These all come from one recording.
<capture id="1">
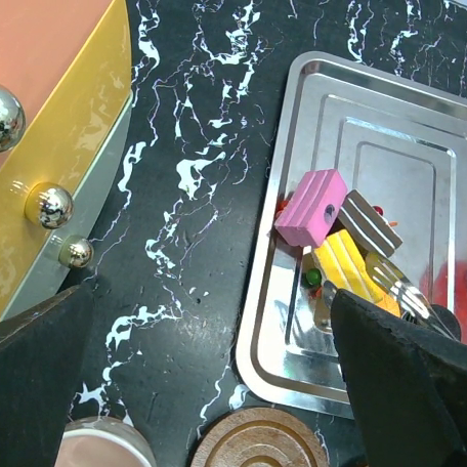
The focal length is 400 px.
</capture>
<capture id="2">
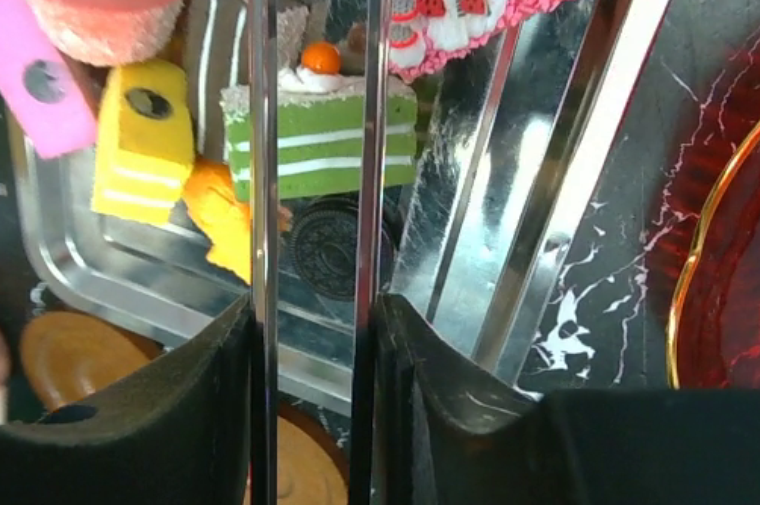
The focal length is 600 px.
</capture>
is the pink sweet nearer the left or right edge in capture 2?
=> left
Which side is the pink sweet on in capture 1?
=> right
